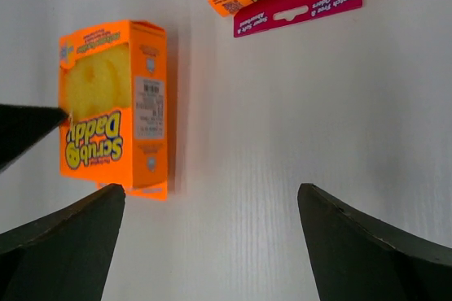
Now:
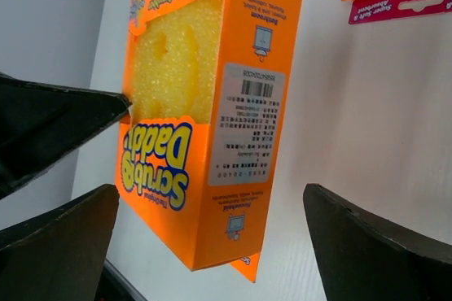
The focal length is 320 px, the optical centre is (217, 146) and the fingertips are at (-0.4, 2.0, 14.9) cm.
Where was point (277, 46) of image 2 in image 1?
[157, 67]
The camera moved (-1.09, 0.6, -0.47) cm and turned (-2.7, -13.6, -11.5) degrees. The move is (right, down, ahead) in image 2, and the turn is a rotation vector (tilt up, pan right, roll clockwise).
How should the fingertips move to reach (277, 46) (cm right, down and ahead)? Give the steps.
In image 1: (157, 67)
Lens distortion: small
With the camera's turn undone = (157, 67) rotated by (2.7, 13.6, 11.5) degrees = (251, 49)
Parallax in x = 251 - 277 = -26 px
Pixels from centre = 251 - 217 = 34 px
Depth = (focal length · move right - pixels from centre · move ahead) / parallax = (320 · (-1.09) - 34 · (-0.47)) / (-26) = (-348.8 - (-15.98)) / (-26) = -332.82 / (-26) = 12.8 cm
Right of the camera = (x - centre x) · depth / focal length = (277 - 217) · 12.8 / 320 = 2.4 cm
Down from the camera = (y - centre y) · depth / focal length = (46 - 146) · 12.8 / 320 = -4.0 cm
From the fingertips = (right, down, depth) - fingertips = (2.4, -4.0, 12.8) - (-0.4, 2.0, 14.9) = (2.8, -6.0, -2.1) cm
Would closing now pinch that exact spot? no
